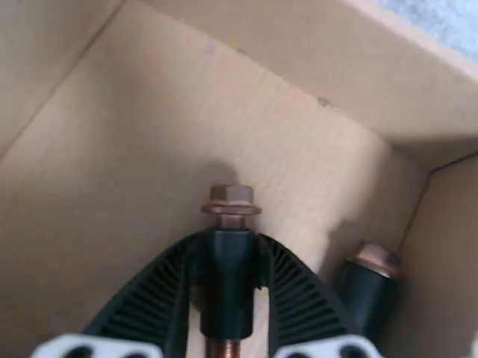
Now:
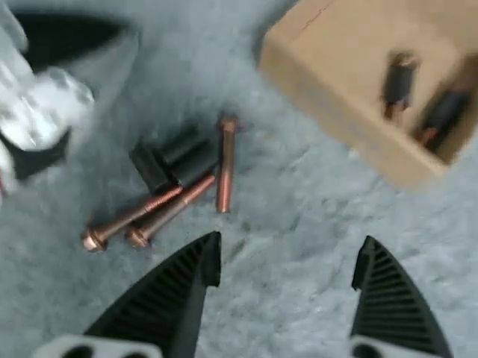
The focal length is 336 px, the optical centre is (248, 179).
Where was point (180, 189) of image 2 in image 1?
out of view
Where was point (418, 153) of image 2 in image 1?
out of view
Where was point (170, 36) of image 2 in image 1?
out of view
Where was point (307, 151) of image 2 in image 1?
out of view
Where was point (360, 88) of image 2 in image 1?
hidden
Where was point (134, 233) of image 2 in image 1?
out of view
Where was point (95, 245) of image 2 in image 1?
out of view
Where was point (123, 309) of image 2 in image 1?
on the gripper
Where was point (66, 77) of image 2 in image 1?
out of view
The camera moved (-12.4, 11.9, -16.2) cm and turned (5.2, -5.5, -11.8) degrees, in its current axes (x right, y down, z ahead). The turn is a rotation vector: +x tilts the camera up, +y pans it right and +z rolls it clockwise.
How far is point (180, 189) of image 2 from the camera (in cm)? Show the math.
Match in image 1: out of view, so can't triangulate
Depth ≈ 24.5 cm
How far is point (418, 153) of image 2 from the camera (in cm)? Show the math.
Match in image 1: out of view, so can't triangulate
Depth ≈ 21.6 cm
